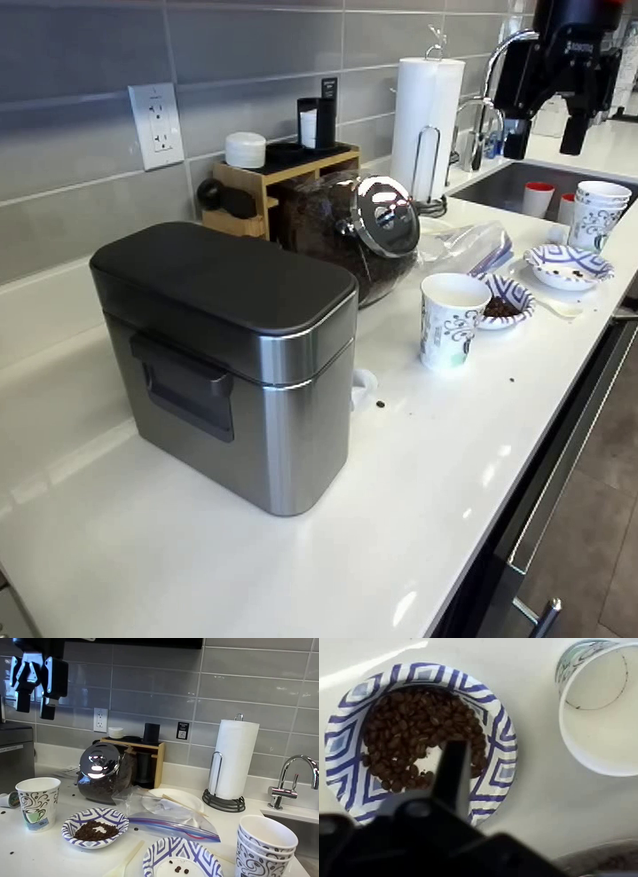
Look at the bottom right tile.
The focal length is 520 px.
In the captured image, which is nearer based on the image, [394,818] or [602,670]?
[394,818]

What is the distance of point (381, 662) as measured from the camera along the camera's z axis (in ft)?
1.39

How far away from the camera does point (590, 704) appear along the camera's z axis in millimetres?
429

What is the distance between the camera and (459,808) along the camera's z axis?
0.13 meters

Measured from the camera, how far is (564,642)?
418mm

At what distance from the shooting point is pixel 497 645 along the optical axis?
0.42m

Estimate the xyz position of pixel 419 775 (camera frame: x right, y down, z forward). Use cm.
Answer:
(-5.0, 1.4, 45.2)

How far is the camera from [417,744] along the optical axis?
43.9 centimetres

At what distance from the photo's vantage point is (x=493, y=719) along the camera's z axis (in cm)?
40.3

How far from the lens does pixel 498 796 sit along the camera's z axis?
1.424ft

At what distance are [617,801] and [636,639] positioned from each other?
0.15 metres

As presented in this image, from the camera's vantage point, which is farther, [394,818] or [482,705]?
[482,705]

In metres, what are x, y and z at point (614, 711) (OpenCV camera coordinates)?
(0.115, -0.039, 0.436)

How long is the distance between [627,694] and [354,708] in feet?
0.73

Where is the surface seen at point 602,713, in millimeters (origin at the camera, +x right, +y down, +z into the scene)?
(105, -37, 434)

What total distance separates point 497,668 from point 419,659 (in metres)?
0.06

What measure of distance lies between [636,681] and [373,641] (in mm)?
217

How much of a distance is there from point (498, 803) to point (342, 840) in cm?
33.3

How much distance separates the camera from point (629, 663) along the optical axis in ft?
1.34

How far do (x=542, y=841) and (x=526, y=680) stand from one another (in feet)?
0.50
